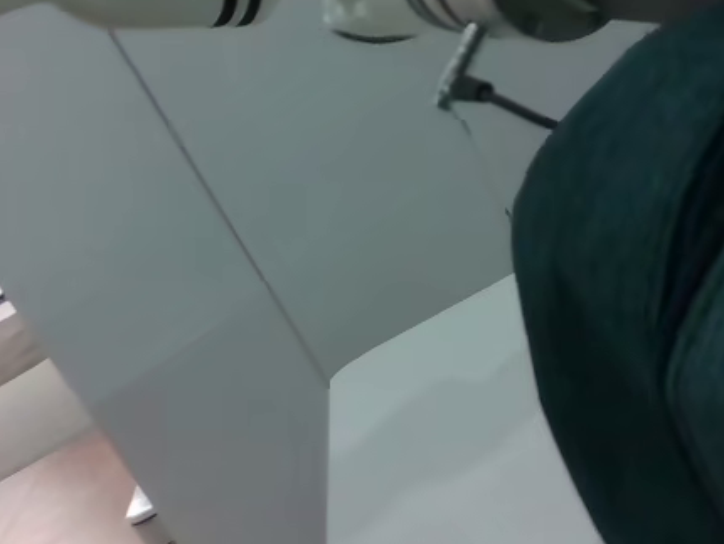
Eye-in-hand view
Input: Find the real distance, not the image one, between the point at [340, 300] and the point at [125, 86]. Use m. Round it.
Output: 0.5 meters
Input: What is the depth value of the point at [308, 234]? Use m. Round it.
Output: 1.5 meters
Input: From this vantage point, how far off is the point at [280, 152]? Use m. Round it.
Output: 1.5 meters
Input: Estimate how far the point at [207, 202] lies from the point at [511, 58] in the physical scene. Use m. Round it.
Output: 0.5 meters
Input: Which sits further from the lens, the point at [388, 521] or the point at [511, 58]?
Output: the point at [511, 58]
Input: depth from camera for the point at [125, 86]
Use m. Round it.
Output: 1.4 meters
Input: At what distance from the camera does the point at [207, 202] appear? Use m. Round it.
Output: 1.5 meters
